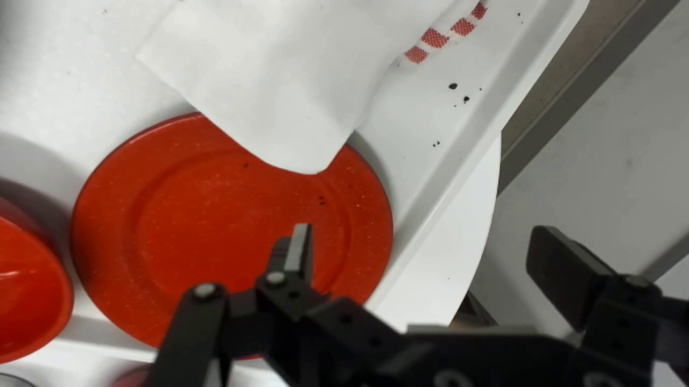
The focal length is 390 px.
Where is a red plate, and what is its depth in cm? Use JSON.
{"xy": [227, 227], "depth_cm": 34.0}
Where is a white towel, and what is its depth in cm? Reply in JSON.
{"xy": [292, 76], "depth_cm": 26.3}
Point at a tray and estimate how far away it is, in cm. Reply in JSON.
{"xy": [452, 129], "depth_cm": 34.5}
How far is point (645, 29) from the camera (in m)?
1.235
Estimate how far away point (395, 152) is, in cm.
34.4
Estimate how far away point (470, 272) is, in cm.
43.9
